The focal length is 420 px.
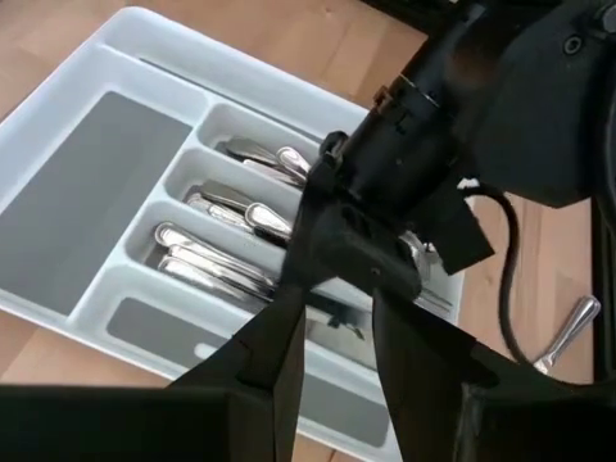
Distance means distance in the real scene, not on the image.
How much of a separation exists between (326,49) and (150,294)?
380mm

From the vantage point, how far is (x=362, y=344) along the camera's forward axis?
34.6 centimetres

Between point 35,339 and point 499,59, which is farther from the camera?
point 35,339

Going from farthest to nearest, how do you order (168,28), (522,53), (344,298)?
(168,28) > (344,298) > (522,53)

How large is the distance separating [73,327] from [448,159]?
247 mm

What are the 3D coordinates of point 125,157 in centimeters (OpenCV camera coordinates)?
(-16.6, -6.7, 36.8)

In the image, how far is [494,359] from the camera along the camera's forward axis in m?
0.067

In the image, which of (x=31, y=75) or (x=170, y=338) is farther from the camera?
(x=31, y=75)

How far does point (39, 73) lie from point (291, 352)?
0.434 metres

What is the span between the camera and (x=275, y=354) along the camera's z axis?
6.7cm

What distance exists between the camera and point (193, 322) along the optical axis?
1.043 ft

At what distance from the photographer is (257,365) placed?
6.4cm

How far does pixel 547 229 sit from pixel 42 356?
51.7cm

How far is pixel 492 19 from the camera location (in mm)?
162

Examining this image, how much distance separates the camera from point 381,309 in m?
0.096

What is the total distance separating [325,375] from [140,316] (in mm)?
150

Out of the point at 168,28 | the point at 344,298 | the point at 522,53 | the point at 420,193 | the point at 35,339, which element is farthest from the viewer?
the point at 168,28

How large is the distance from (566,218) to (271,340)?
541mm

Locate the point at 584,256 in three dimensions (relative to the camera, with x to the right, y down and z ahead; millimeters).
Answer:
(318, 29, 491)

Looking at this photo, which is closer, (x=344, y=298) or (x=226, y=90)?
(x=344, y=298)

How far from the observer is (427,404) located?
71mm

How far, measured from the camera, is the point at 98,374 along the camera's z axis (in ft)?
0.946

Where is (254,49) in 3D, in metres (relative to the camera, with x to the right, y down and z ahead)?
(-0.063, -0.213, 0.487)
